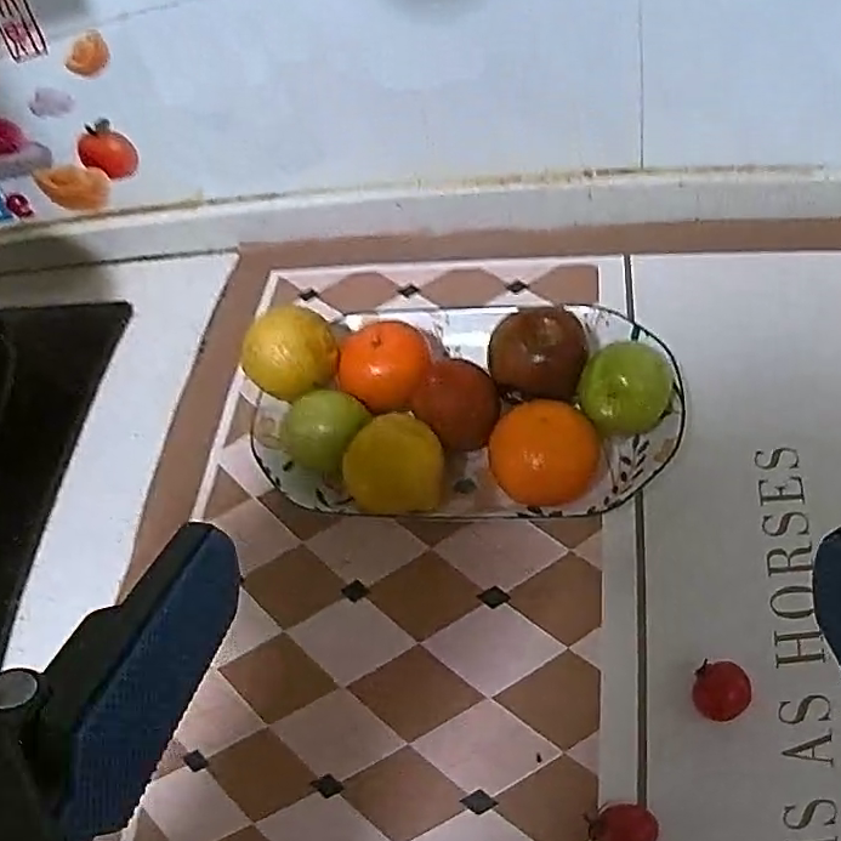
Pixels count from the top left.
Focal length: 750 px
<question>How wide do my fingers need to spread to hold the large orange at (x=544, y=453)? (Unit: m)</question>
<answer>About 0.062m</answer>
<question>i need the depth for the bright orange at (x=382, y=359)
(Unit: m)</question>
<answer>About 0.463m</answer>
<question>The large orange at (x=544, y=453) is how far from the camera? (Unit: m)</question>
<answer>About 0.405m</answer>
